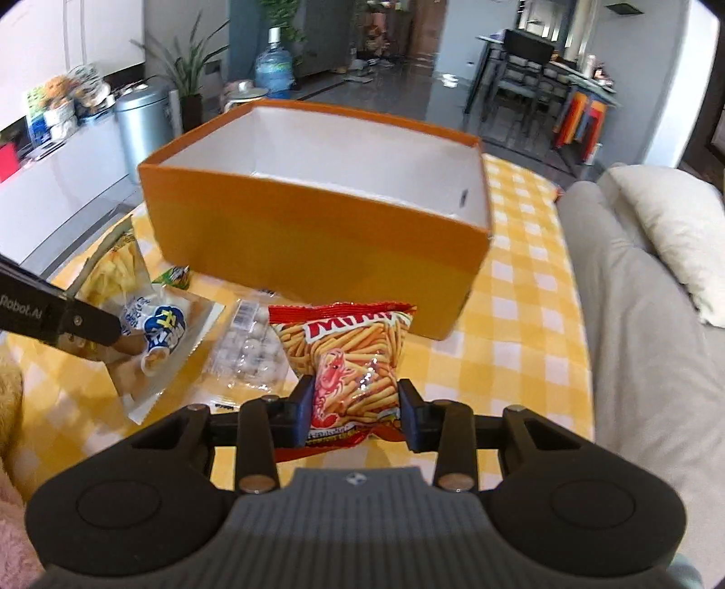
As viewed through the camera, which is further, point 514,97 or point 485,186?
point 514,97

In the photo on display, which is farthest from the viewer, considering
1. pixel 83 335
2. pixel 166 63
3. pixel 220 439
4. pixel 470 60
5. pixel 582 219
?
pixel 470 60

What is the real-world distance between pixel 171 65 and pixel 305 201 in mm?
1960

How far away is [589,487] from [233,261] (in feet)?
0.95

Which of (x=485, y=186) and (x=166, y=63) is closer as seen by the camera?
(x=485, y=186)

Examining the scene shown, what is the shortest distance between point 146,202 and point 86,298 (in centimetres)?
15.1

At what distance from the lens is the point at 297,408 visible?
0.334ft

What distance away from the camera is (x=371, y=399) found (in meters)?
0.12

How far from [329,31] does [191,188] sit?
3188 millimetres

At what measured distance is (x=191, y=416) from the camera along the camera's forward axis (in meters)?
0.08

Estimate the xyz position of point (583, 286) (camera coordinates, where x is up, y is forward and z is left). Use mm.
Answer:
(38, 560, -442)

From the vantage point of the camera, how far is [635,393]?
0.34m

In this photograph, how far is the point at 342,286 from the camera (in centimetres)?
26.8

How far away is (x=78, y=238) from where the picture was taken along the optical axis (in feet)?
3.02

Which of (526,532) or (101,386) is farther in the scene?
(101,386)

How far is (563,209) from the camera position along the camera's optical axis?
2.437 ft

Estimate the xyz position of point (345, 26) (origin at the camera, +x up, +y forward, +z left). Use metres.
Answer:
(2.786, 2.541, 0.131)

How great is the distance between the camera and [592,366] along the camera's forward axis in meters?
0.46

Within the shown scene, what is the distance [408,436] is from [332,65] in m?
3.56

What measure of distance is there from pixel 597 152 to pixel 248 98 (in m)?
2.65

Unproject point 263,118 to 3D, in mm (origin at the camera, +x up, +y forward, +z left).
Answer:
(244, 383, 123)

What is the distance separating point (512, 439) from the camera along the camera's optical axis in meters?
0.07

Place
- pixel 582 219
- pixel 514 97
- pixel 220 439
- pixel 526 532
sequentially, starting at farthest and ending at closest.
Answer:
pixel 514 97 > pixel 582 219 > pixel 220 439 > pixel 526 532
